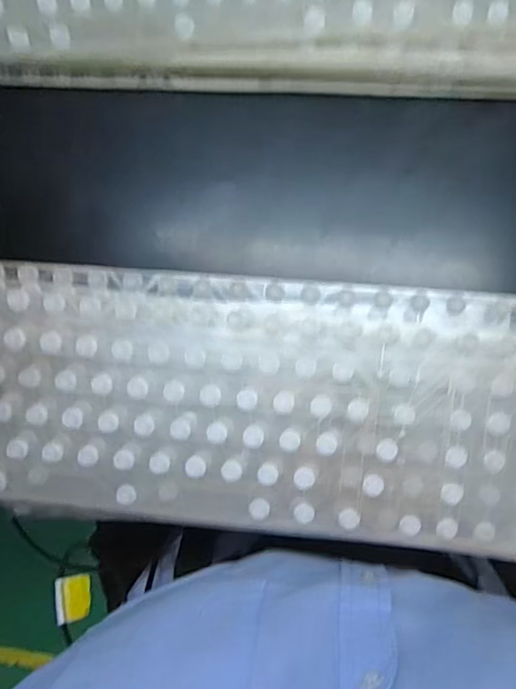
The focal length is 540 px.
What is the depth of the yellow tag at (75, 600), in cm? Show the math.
Opposite edges: (71, 575), (71, 625)
Real size ≈ 4.7 cm
Apparent size = 625 - 575 = 50 px
Depth = focal length * real size / apparent size = 540 * 4.7 / 50 = 50.8 cm
